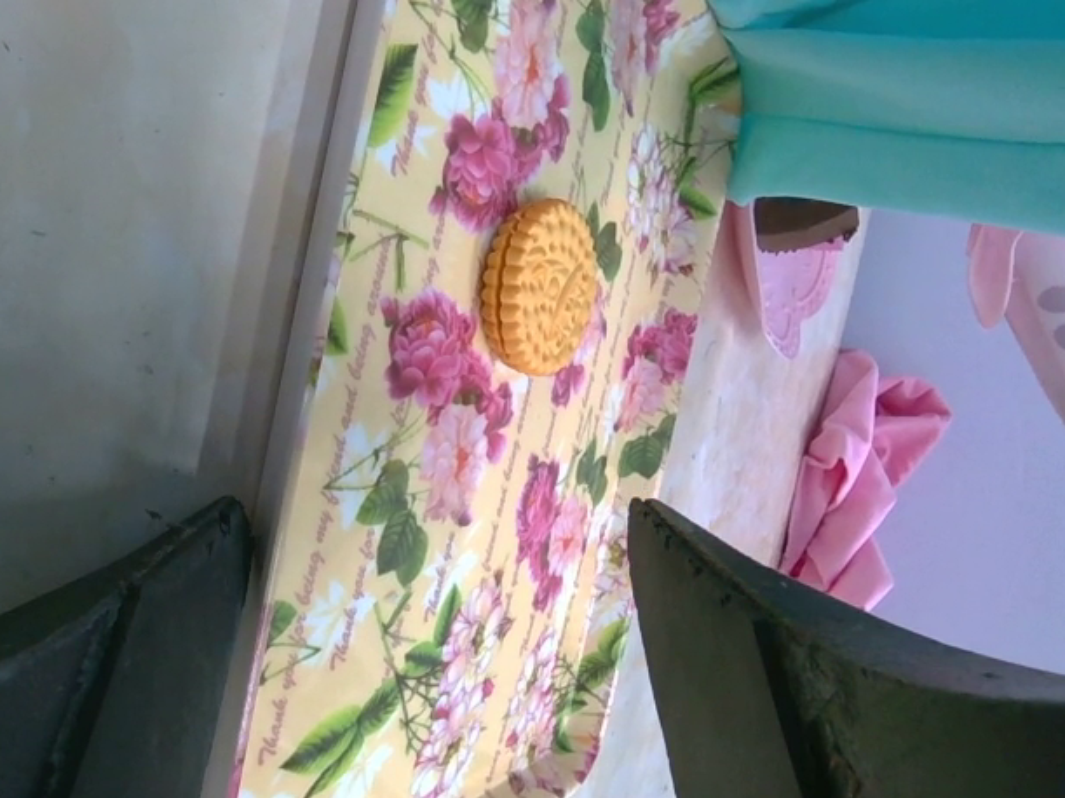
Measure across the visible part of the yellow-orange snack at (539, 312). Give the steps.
Real size ≈ 4.6 cm
Opposite edges: (539, 201), (539, 375)
Apparent size = 375 - 201 = 174 px
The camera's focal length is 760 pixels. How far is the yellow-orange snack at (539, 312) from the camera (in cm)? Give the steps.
Distance from the camera = focal length · real size / apparent size = 760 · 4.6 / 174 = 20.1 cm
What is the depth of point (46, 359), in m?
0.116
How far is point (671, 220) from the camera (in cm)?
30.1
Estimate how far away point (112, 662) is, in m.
0.088
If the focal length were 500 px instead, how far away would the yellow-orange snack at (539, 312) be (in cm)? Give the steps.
Distance from the camera = focal length · real size / apparent size = 500 · 4.6 / 174 = 13.2 cm
